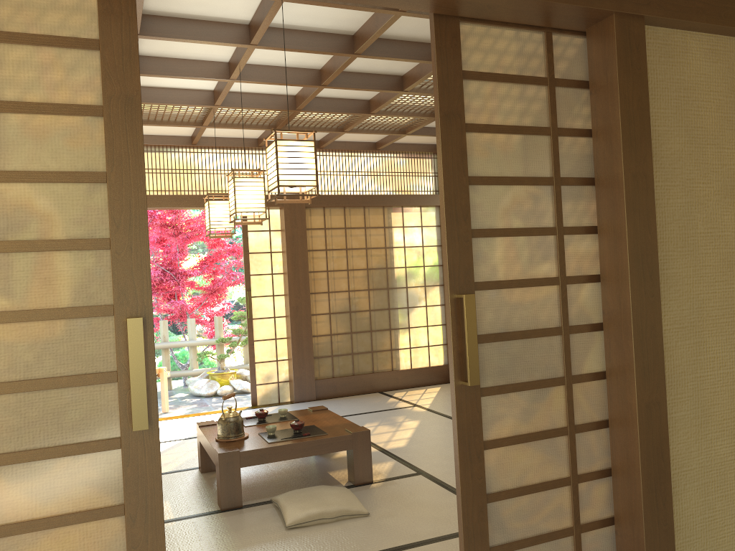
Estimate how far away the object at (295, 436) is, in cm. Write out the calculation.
Opposite edges: (281, 438), (310, 433)
Physical size ~ 18.9 cm
Apparent size = sqrt((310 - 281)**2 + (438 - 433)**2) = 29 px
Focal length ~ 640 px
Depth = focal length * physical size / apparent size = 640 * 18.9 / 29 = 417.1 cm
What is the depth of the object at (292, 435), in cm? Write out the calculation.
Opposite edges: (262, 437), (322, 430)
Physical size ~ 40.7 cm
Apparent size = sqrt((322 - 262)**2 + (437 - 430)**2) = 60 px
Depth = focal length * physical size / apparent size = 640 * 40.7 / 60 = 434.1 cm
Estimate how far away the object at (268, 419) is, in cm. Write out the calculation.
Opposite edges: (243, 422), (295, 416)
Physical size ~ 38.9 cm
Apparent size = sqrt((295 - 243)**2 + (422 - 416)**2) = 52 px
Depth = focal length * physical size / apparent size = 640 * 38.9 / 52 = 478.8 cm
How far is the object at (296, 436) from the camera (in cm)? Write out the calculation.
Opposite edges: (282, 439), (310, 433)
Physical size ~ 18.6 cm
Apparent size = sqrt((310 - 282)**2 + (439 - 433)**2) = 29 px
Depth = focal length * physical size / apparent size = 640 * 18.6 / 29 = 410.5 cm
